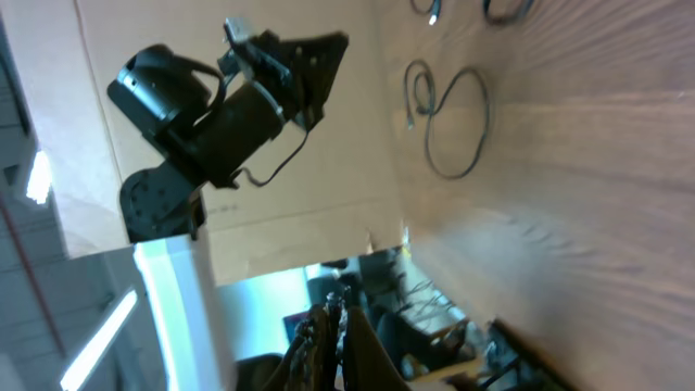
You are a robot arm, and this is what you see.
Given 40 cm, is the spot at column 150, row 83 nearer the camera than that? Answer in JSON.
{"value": true}
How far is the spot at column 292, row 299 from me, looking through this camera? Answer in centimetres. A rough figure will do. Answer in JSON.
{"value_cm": 344}
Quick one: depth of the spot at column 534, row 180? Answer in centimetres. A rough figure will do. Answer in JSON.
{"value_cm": 45}
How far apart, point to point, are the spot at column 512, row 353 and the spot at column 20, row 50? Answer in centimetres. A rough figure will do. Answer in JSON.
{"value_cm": 110}
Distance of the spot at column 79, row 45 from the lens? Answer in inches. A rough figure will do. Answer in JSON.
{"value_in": 30}
